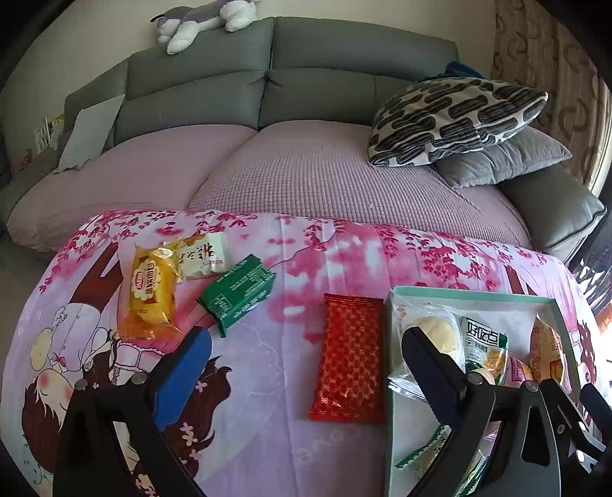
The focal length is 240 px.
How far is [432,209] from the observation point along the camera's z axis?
349 mm

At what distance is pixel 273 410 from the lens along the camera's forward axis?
0.520 ft

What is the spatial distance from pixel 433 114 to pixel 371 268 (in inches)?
13.62

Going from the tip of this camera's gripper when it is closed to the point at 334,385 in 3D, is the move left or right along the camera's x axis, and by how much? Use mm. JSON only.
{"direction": "right", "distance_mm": 24}

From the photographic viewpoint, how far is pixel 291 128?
0.623 metres

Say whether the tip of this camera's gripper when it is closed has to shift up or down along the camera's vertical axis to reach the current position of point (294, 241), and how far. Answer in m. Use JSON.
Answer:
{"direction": "up", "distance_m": 0.061}

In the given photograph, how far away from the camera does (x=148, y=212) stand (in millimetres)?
330

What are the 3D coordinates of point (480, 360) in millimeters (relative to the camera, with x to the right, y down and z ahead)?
(156, 86, 153)

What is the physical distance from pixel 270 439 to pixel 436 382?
0.449 feet

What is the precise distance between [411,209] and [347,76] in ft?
2.114

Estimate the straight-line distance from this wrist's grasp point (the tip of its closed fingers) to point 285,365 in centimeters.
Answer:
7.8

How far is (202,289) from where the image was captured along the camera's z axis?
23.6 centimetres

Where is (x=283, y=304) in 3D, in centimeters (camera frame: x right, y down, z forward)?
(-2.1, 4.1, 22.7)

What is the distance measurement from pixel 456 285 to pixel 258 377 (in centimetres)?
24.1

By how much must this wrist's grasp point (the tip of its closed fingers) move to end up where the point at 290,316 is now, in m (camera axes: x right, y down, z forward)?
(-0.014, 0.016, 0.089)

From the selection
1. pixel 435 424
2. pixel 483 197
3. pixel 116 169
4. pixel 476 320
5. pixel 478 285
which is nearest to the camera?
pixel 435 424

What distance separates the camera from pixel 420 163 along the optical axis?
39.7cm

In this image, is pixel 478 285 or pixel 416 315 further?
pixel 478 285

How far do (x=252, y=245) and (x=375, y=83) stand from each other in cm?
76.5

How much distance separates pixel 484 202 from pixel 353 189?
29.4 centimetres

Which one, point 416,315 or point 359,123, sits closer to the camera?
point 416,315

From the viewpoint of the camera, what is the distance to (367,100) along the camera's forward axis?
0.640 metres

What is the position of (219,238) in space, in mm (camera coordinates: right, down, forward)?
(-102, -29, 267)

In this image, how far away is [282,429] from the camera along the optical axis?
148 millimetres

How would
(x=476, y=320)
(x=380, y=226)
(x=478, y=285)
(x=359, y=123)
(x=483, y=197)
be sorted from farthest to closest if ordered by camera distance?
(x=359, y=123), (x=483, y=197), (x=380, y=226), (x=478, y=285), (x=476, y=320)

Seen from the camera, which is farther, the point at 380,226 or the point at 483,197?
the point at 483,197

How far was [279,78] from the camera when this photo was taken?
65.9 cm
